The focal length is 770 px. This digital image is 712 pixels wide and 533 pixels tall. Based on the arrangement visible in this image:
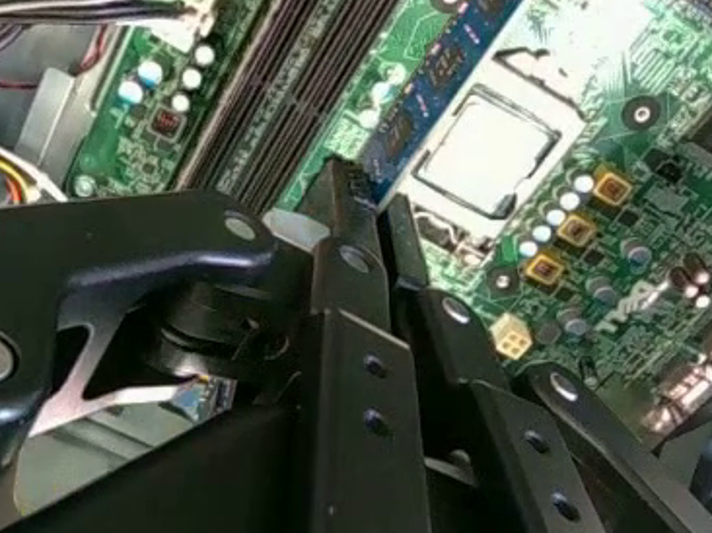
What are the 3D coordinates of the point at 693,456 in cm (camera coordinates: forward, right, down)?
(25.7, 10.9, 6.1)

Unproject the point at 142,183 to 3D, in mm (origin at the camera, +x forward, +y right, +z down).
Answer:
(270, -76, -29)

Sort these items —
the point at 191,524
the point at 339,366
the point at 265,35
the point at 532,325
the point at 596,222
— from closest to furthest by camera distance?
the point at 191,524 → the point at 339,366 → the point at 265,35 → the point at 596,222 → the point at 532,325

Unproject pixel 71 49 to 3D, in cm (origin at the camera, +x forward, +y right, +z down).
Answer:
(25.6, -9.7, -7.4)

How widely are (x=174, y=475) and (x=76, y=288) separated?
2.6cm

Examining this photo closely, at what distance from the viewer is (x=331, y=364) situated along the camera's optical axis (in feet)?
0.299

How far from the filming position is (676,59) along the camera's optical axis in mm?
249

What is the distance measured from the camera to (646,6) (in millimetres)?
240

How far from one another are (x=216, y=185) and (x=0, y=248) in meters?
0.179

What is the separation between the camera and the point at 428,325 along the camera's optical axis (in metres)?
0.123

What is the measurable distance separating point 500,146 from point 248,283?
0.163 metres

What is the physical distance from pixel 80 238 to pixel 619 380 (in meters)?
0.266

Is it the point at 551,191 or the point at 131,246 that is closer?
the point at 131,246

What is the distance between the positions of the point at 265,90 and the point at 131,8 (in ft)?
0.187

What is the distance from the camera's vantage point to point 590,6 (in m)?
0.240

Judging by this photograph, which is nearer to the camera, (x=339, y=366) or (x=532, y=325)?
(x=339, y=366)

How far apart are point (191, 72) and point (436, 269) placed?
114mm

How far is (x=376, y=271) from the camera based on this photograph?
0.412ft

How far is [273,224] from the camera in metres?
0.136

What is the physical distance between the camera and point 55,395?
93 mm

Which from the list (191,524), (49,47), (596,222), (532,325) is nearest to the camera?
(191,524)

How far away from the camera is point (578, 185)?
26.2cm

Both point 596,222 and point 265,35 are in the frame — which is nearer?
point 265,35
